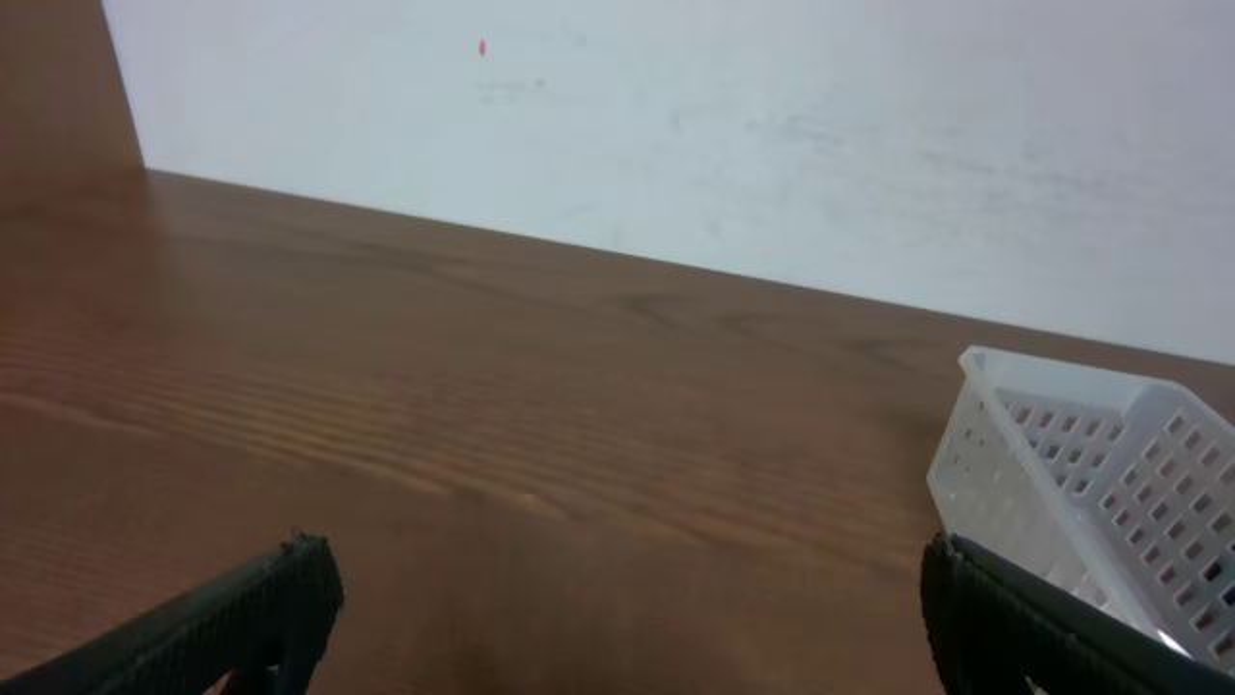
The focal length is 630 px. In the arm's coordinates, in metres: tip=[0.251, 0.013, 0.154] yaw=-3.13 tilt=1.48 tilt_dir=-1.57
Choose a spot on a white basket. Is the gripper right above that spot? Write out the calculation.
White basket: at (1083, 475)
Where the gripper would land: below the picture
Gap right in the picture ≈ 0.303 m
Gap up in the picture ≈ 0.218 m
Picture right, in the arm's axes = (cos(yaw), sin(yaw)) = (cos(-3.13), sin(-3.13)) = (-1.000, -0.012)
Picture up, in the arm's axes = (-sin(yaw), cos(yaw)) = (0.012, -1.000)
Move = gap right × picture right + gap up × picture up = 0.303 × (-1.000, -0.012) + 0.218 × (0.012, -1.000) = (-0.300, -0.222) m
Target = tip + move = (0.251, 0.013) + (-0.300, -0.222) = (-0.049, -0.209) m
Distance to move = √((-0.300)² + (-0.222)²) = 0.373 m
Lined up (within 0.02 m)? 0.373 ≥ 0.02, so no
